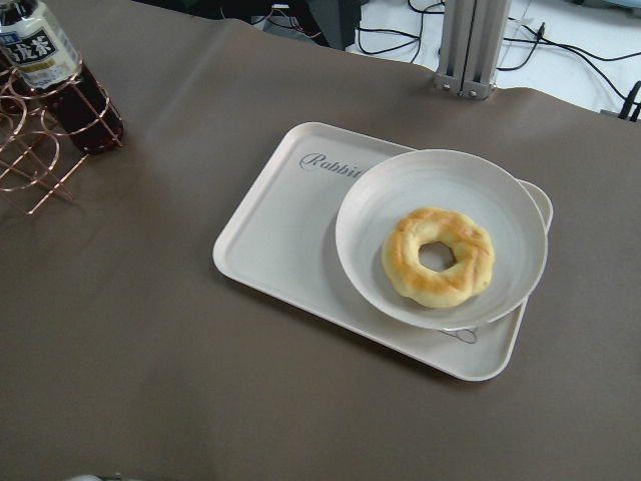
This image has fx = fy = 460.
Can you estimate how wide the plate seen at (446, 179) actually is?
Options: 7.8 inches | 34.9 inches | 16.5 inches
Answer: 7.8 inches
